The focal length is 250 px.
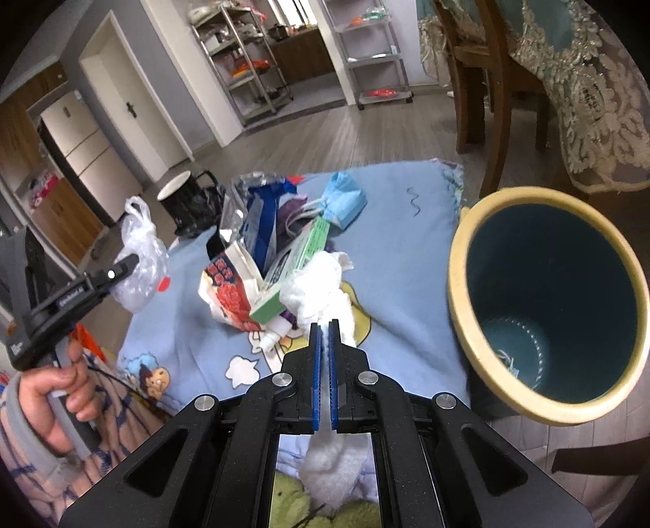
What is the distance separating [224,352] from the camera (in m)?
0.26

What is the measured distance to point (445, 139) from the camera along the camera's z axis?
2.710ft

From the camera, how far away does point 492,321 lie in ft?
1.24

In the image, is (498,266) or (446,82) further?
(446,82)

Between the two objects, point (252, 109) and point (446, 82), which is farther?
point (252, 109)

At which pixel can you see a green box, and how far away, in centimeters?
[297,260], 23.2 centimeters

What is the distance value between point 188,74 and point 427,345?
7.611 ft

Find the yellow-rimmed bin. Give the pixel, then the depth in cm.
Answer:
(459, 260), 19.9 cm

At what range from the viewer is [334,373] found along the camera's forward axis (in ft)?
0.28

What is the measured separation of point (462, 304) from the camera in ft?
0.57

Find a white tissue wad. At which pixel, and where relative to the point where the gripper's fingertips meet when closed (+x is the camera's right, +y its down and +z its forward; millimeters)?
[321, 284], offset (-4, -27, 10)

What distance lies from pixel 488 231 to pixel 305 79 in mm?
3597

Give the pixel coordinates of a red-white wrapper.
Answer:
(228, 288)

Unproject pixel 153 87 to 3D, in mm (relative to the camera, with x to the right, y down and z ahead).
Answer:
(-1514, -1592, 1356)

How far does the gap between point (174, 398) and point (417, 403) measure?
0.926 ft

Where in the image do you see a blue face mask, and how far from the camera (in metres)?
(345, 199), 0.314 metres

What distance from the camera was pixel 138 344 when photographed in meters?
0.32

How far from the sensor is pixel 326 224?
29.5 cm

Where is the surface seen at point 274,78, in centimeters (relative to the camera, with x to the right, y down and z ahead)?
(-55.7, -203.5, 207.9)

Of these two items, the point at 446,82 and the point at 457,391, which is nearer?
the point at 457,391

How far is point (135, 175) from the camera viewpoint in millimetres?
2166

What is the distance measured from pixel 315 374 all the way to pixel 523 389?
0.15m

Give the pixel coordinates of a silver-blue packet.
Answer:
(256, 211)
